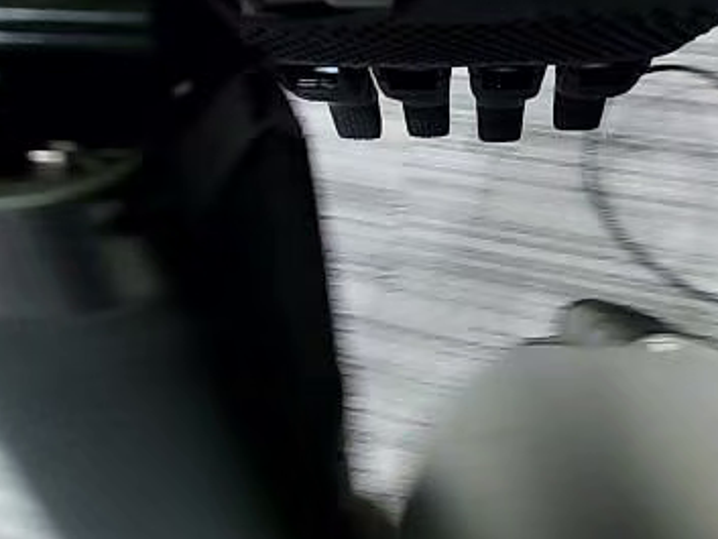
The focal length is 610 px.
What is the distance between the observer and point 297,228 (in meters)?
0.07

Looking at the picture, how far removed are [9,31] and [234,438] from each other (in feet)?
0.14

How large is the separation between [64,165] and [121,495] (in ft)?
0.12

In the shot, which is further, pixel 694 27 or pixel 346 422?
pixel 346 422

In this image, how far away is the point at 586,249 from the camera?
57.8 centimetres

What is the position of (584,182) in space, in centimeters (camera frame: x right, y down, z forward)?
(22.4, -8.8, 58.0)

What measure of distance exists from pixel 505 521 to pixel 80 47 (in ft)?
0.41

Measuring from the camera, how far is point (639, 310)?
1.830 feet

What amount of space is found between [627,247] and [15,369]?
58.1 centimetres

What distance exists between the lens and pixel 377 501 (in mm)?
100

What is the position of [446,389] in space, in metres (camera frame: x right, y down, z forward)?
(0.092, 0.126, 0.638)

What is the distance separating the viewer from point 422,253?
653mm

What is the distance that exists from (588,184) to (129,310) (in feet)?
1.92

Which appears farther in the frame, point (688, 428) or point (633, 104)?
point (633, 104)

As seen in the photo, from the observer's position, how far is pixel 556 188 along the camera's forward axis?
0.59 meters

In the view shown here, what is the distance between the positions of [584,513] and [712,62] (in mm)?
539

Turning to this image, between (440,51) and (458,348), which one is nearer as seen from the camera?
(440,51)

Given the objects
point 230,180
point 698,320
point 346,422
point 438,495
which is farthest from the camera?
point 698,320

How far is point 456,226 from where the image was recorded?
2.087 ft

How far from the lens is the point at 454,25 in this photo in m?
0.06

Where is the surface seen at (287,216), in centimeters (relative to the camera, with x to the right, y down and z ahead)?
(-0.7, -0.5, 6.4)

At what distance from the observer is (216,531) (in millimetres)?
74

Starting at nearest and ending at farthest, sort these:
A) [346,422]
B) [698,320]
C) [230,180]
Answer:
[230,180]
[346,422]
[698,320]
